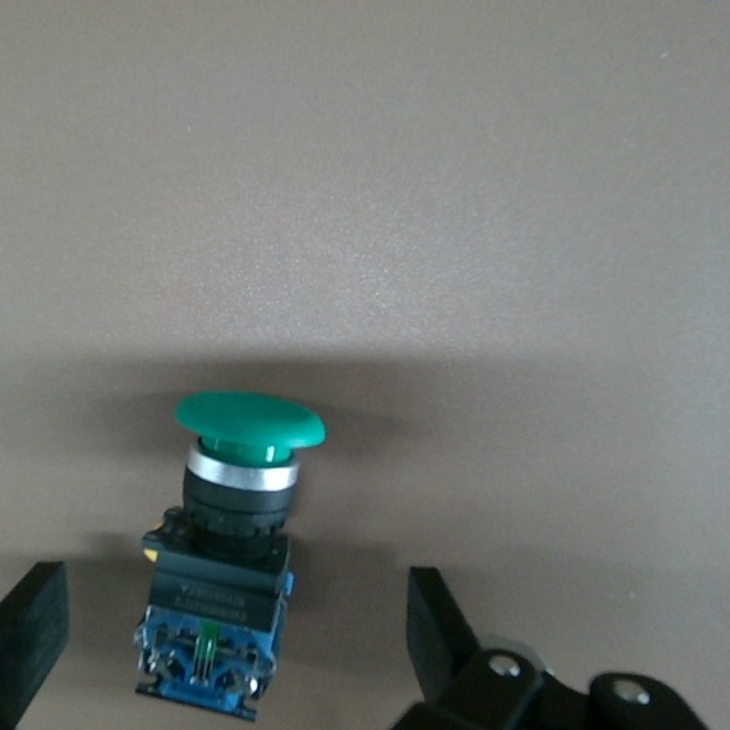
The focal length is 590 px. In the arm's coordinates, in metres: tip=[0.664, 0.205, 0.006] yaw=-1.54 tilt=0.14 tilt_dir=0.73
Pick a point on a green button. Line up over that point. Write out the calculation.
Green button: pixel (245, 429)
Where the gripper would land: (243, 581)
Offset right in the picture ≈ 0.003 m
Offset up in the picture ≈ 0.045 m
Picture right, in the arm's axes = (cos(yaw), sin(yaw)) = (cos(-1.54), sin(-1.54)) = (0.031, -1.000)
Picture up, in the arm's axes = (-sin(yaw), cos(yaw)) = (1.000, 0.031)
Move = offset right · picture right + offset up · picture up = 0.003 · (0.031, -1.000) + 0.045 · (1.000, 0.031) = (0.045, -0.002) m
Target = tip + move = (0.664, 0.205) + (0.045, -0.002) = (0.709, 0.203) m
Length of the move = √(0.045² + (-0.002)²) = 0.045 m
Lined up before the move (within 0.02 m)? 0.045 ≥ 0.02, so no
